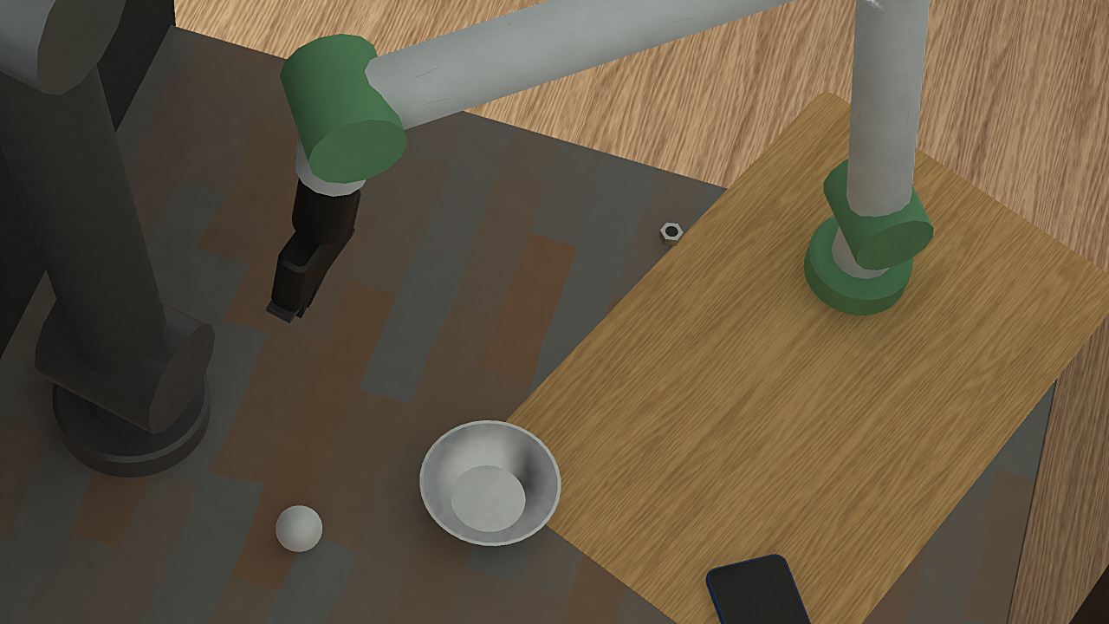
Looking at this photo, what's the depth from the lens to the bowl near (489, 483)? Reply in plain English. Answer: The range from the camera to the bowl near (489, 483) is 2.02 m.
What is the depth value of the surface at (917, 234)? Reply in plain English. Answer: The distance from the camera to the surface at (917, 234) is 2.07 m.
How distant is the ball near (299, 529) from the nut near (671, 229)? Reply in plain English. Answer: Taking depth into account, the nut near (671, 229) and the ball near (299, 529) are 0.49 m apart.
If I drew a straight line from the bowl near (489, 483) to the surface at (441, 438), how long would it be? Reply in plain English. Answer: Straight-line distance, the bowl near (489, 483) to the surface at (441, 438): 0.06 m.
